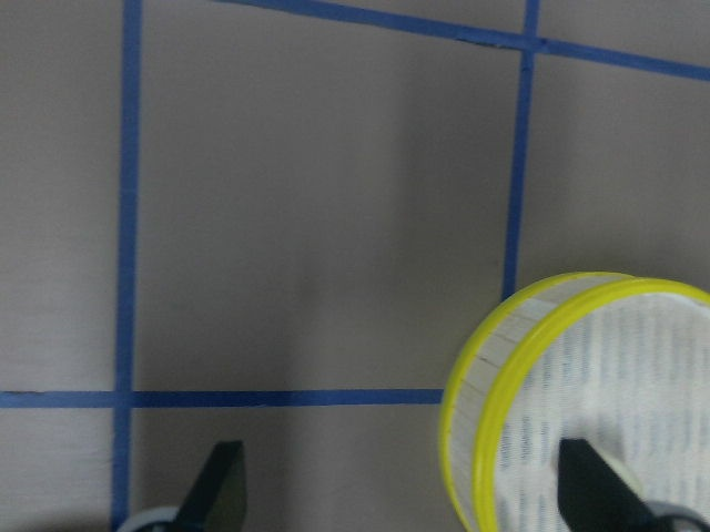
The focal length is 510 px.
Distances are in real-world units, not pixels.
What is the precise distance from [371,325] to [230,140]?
143 millimetres

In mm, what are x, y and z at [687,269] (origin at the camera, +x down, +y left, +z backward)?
(4, -242, -379)

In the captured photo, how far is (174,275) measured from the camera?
0.30m

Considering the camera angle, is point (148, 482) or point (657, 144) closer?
point (148, 482)

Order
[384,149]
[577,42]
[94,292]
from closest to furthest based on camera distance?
[94,292]
[384,149]
[577,42]

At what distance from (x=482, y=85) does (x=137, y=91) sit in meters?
0.21

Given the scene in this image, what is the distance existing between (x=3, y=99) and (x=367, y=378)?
0.863 ft

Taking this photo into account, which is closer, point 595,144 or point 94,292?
point 94,292

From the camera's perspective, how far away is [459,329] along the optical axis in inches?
13.53

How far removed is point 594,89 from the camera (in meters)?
0.35

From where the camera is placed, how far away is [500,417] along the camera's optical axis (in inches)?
10.71

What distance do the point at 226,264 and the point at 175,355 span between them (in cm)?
6.2

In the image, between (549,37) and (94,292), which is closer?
(94,292)

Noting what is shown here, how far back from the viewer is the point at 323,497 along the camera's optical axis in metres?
0.33

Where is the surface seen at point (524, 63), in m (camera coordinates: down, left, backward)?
(-0.134, -0.109, -0.340)

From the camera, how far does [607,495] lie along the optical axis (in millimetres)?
116

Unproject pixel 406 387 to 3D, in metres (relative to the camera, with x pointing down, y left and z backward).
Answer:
(0.081, -0.031, -0.338)

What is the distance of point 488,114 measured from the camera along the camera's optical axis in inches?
13.28

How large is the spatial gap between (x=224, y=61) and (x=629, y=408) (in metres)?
0.32

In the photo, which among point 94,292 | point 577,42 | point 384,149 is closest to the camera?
point 94,292

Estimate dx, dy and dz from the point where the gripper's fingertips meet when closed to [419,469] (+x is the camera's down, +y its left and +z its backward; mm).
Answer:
(79, -28, -184)

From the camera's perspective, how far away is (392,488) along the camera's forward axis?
34.1 centimetres

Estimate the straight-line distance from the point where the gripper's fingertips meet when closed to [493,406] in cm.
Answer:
13.1

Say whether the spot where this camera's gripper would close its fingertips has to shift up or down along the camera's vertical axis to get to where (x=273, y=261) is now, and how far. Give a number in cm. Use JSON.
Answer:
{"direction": "up", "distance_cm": 6.1}

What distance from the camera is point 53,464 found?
0.970 feet

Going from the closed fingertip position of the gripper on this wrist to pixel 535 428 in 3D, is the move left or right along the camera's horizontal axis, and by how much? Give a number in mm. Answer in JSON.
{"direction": "right", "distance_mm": 93}

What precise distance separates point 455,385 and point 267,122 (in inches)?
7.93
